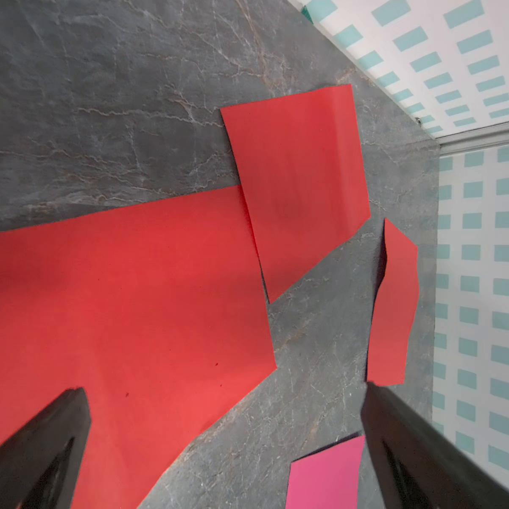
**how far in front of the tool tip is the magenta-pink paper at (323,483), along the approach
(in centimetres)**
The magenta-pink paper at (323,483) is 9.7 centimetres ahead.

**What is the projected distance from the fingertips to the wall-side red paper at (116,303) along the approach direction in centimetres?**
6.4 centimetres.

**how far should the hand go to the side and up or down to be in front of the magenta-pink paper at (323,483)
(in centimetres)**
Go 10.6 centimetres to the right and 24.9 centimetres down.

**How far does the wall-side red paper at (116,303) sit to either side of the jaws in centimetres?**
Just about 5.7 centimetres to the left.

